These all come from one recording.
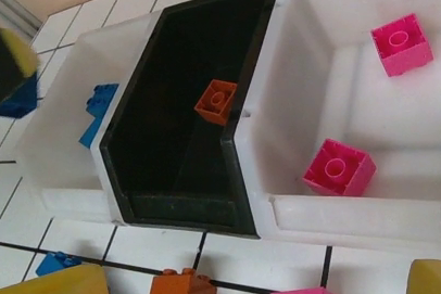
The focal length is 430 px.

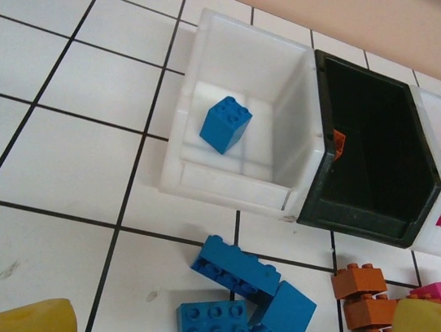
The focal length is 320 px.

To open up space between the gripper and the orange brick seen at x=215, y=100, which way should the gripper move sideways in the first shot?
right
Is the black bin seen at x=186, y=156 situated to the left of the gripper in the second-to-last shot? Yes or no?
yes
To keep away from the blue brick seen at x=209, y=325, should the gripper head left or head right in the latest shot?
right
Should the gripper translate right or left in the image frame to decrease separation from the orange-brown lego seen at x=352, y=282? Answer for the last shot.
right
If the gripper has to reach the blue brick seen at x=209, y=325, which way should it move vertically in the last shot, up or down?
down
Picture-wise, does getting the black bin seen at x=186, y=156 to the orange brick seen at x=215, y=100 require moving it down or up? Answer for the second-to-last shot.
up
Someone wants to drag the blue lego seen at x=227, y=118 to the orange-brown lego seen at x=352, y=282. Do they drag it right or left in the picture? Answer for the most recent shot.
right
